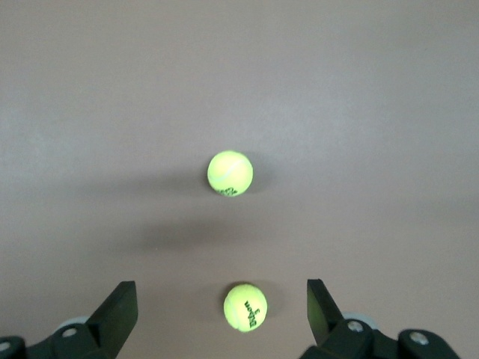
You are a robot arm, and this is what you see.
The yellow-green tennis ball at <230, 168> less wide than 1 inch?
No
